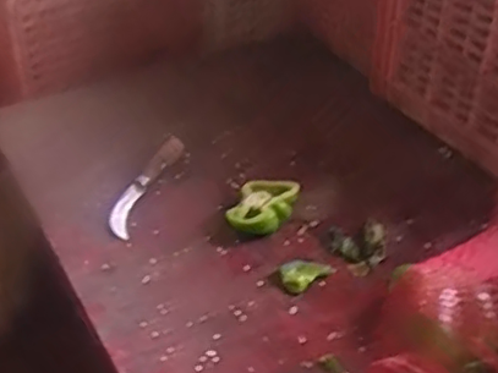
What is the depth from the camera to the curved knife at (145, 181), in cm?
89.0
